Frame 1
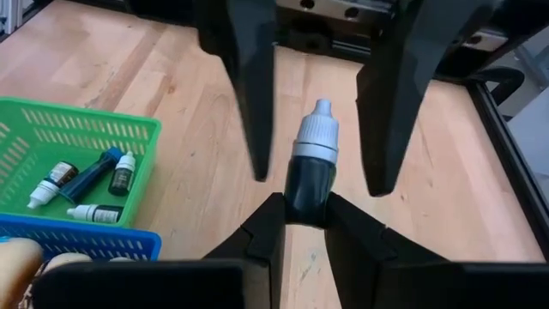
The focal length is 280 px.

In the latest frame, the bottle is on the left.
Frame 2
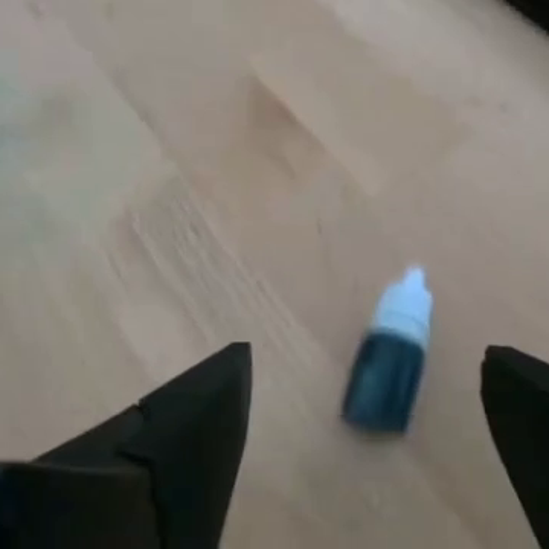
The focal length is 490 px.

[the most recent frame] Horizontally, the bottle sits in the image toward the right.
